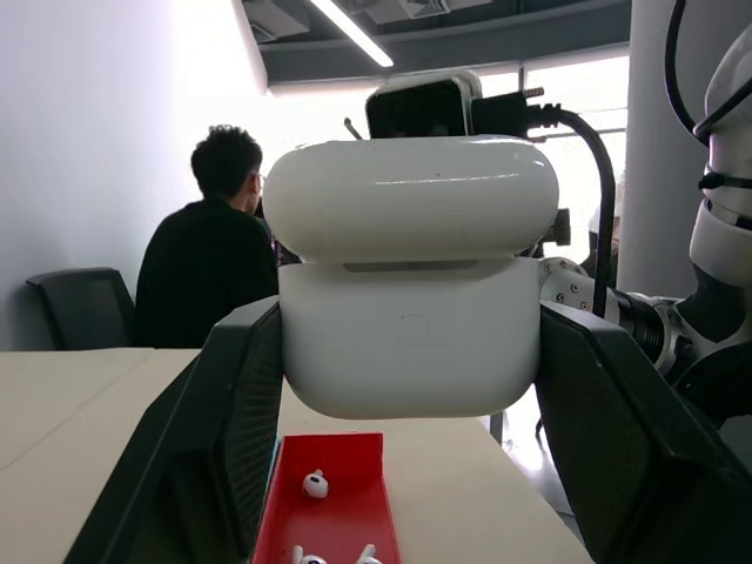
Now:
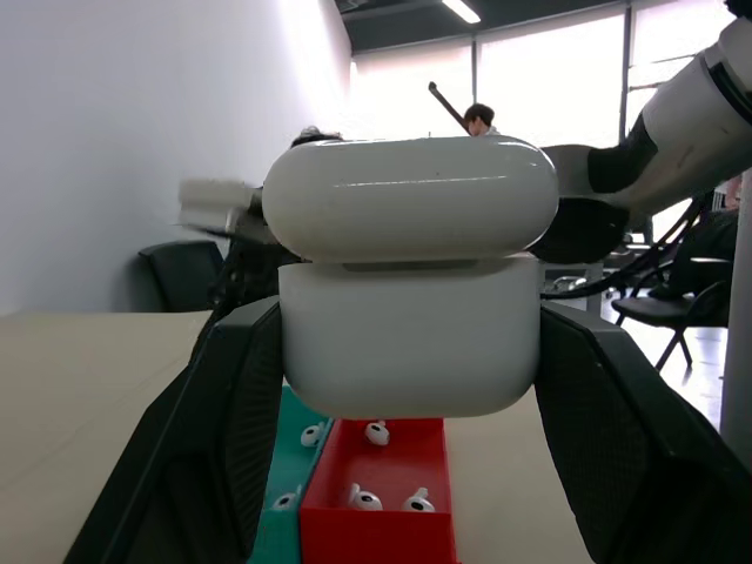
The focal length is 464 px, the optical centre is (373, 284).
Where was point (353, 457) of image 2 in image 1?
[291, 515]
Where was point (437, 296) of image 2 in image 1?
moved
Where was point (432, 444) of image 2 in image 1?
[373, 495]
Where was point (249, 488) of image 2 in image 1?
on the gripper
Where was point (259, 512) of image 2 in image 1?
on the gripper
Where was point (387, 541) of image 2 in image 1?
out of view
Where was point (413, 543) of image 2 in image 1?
out of view
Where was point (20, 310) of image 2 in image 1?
out of view
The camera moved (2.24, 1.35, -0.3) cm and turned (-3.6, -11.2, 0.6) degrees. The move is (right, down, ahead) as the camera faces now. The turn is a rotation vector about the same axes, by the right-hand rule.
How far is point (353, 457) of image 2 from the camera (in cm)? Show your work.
In image 1: (291, 515)
Lens distortion: small
With the camera's turn undone = (291, 515) rotated by (3.6, 11.2, -0.6) degrees = (386, 477)
Disparity in x = 386 - 353 = 33 px
Pixels from centre = 386 - 373 = 13 px
Depth = (focal length * move right - pixels from centre * move ahead) / disparity = (464 * 2.24 - 13 * (-0.3)) / 33 = (1039.36 - (-3.9)) / 33 = 1043.26 / 33 = 31.6 cm
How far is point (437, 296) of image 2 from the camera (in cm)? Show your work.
In image 1: it moved, so can't triangulate
Depth by eye ~ 8.4 cm
